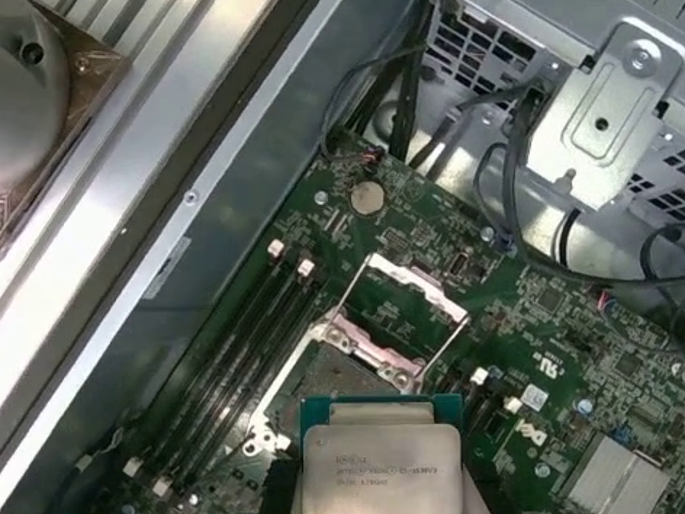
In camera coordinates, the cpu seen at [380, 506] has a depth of 6.0 inches.
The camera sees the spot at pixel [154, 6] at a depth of 15.1 inches.
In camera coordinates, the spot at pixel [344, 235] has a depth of 13.5 inches.
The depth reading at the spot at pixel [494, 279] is 13.3 inches.
